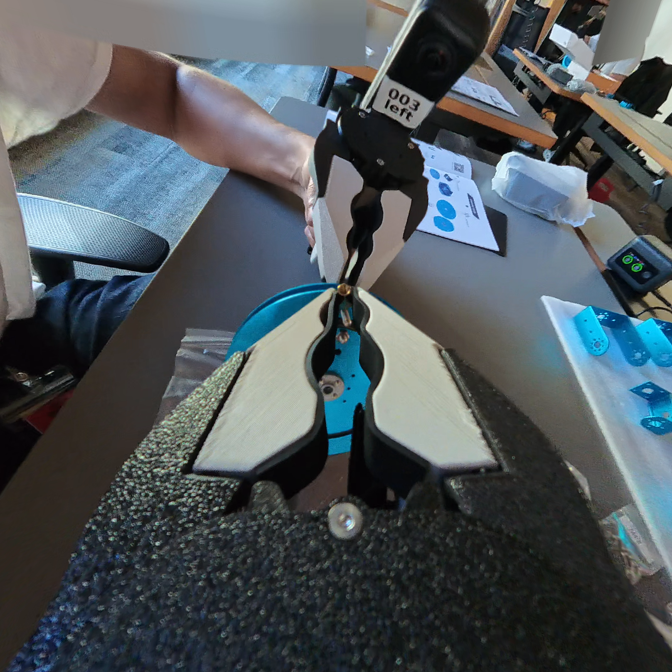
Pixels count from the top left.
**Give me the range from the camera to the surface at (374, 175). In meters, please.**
0.219 m.

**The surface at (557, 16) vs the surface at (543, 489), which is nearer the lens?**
The surface at (543, 489).

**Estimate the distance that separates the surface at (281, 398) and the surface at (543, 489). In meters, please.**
0.059 m.

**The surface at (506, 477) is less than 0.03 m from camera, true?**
No.

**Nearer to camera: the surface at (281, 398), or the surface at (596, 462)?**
The surface at (281, 398).

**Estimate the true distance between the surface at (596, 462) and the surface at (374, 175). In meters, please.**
0.312 m.

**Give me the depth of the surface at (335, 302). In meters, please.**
0.125 m.

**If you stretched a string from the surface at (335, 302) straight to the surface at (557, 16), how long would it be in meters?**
4.568 m.

